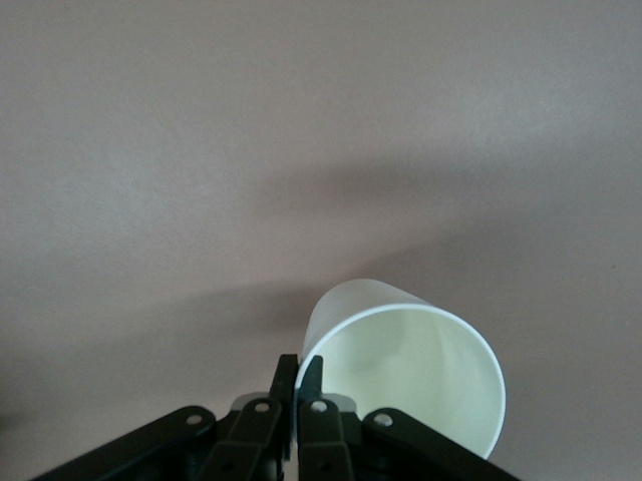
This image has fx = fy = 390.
pixel (193, 60) depth estimate ... 25 cm
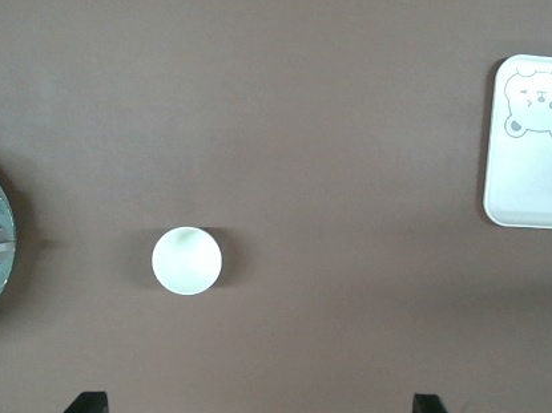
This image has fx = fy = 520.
pixel (472, 393) depth estimate ... 69 cm
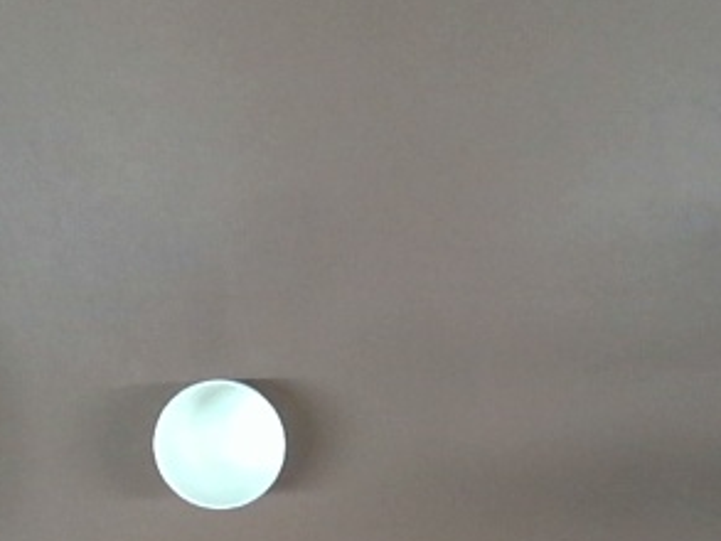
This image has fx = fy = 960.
pixel (377, 375) depth estimate ... 64 cm
